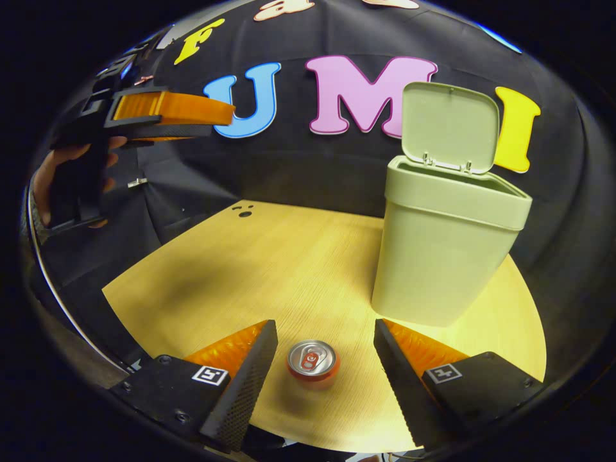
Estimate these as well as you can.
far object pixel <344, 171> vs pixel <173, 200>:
pixel <173, 200>
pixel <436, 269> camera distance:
0.23 m
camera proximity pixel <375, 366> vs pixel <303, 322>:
pixel <375, 366>
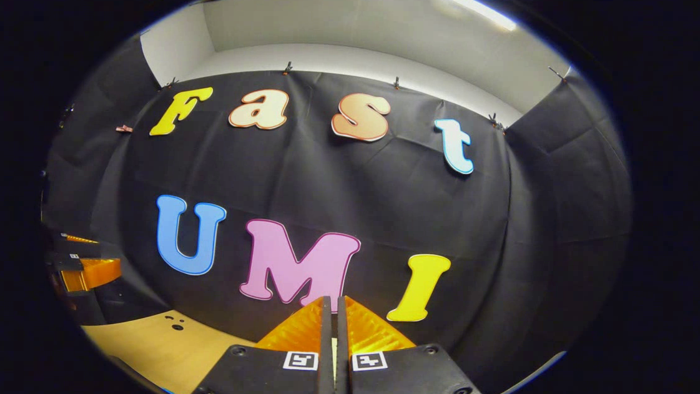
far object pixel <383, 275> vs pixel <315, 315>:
pixel <383, 275>
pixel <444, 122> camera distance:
0.75 m
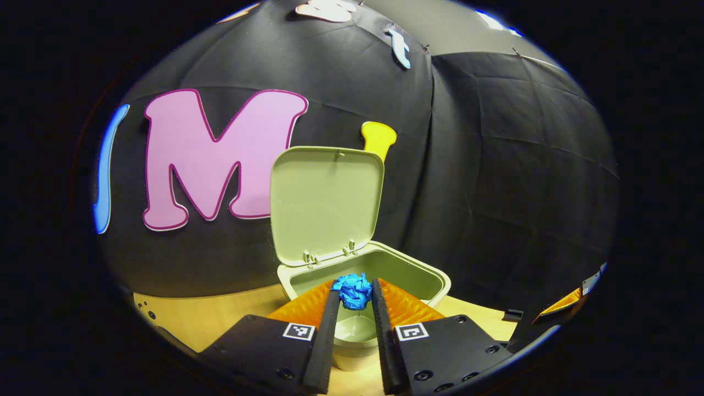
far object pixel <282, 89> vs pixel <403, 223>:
pixel <403, 223>
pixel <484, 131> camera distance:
0.57 m
